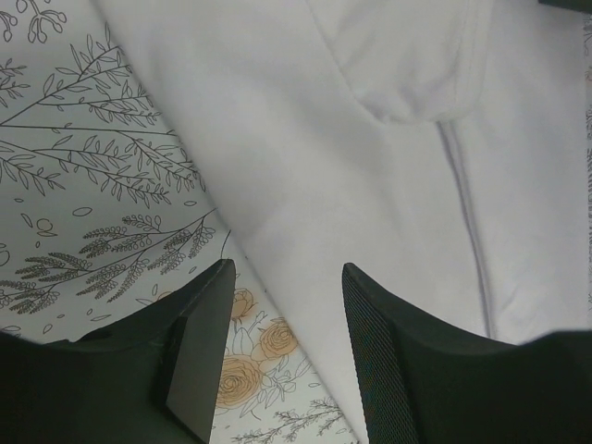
Would the spot at pixel column 329, row 372 be more than 49 cm from the camera in this shot?
a. No
b. Yes
a. No
Which is closer to the camera if you compare the spot at pixel column 339, row 323 and the spot at pixel column 239, row 166?
a. the spot at pixel column 339, row 323
b. the spot at pixel column 239, row 166
b. the spot at pixel column 239, row 166
What is the depth value of the spot at pixel column 490, row 179?
a. 48.4 cm
b. 99.9 cm
c. 11.3 cm
d. 23.4 cm
d. 23.4 cm
Out of the spot at pixel column 353, row 243 and the spot at pixel column 215, row 351, which is closer in?
a. the spot at pixel column 353, row 243
b. the spot at pixel column 215, row 351
b. the spot at pixel column 215, row 351
What's the straight distance from the spot at pixel column 215, row 351 over to the spot at pixel column 490, row 179?
a. 54.3 cm
b. 20.7 cm
c. 12.8 cm
d. 33.5 cm
b. 20.7 cm
How far does the camera sit from the spot at pixel column 44, row 247?
a. 34.9 cm
b. 16.1 cm
c. 23.7 cm
d. 10.9 cm
b. 16.1 cm
